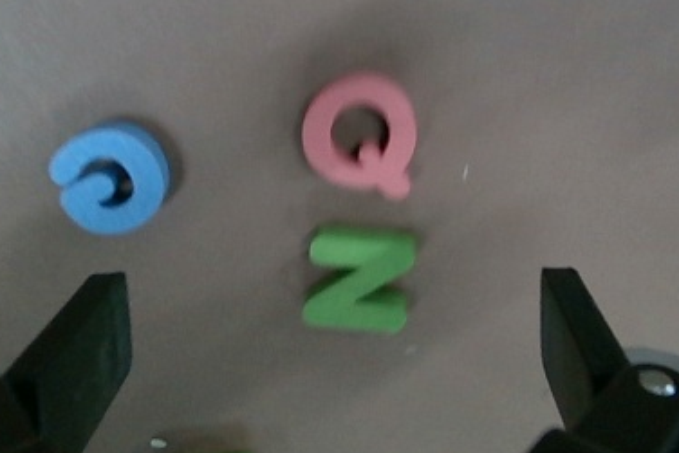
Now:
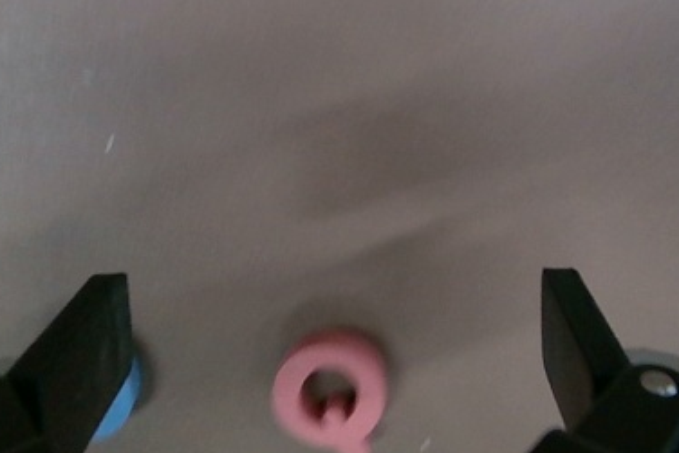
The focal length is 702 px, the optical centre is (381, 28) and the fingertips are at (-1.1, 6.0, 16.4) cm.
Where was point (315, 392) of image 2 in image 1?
[347, 141]
